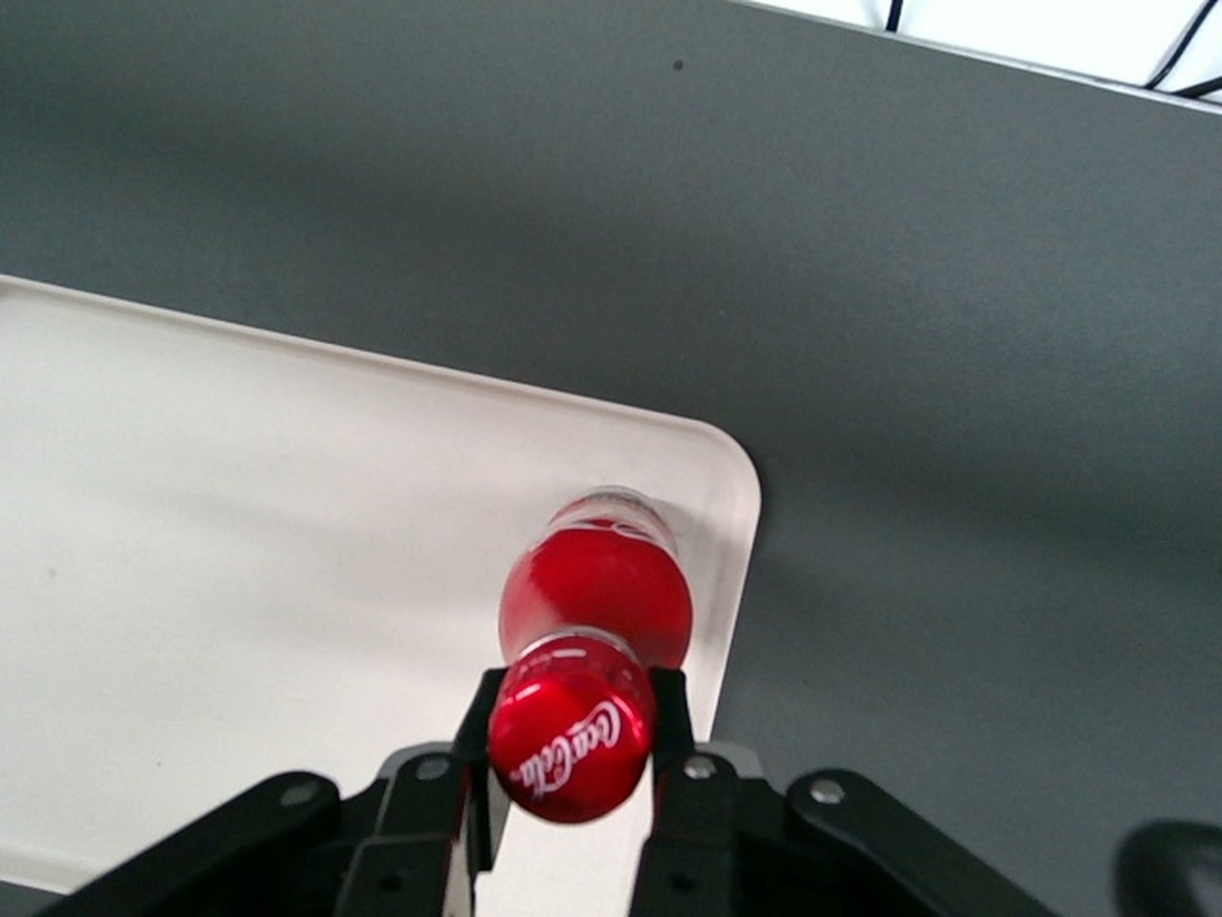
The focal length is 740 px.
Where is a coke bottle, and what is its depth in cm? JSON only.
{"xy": [594, 595], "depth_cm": 16.2}
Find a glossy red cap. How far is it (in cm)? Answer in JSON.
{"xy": [569, 751], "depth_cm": 11.6}
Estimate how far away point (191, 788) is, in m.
0.322
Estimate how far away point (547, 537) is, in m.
0.181
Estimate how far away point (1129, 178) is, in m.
0.309
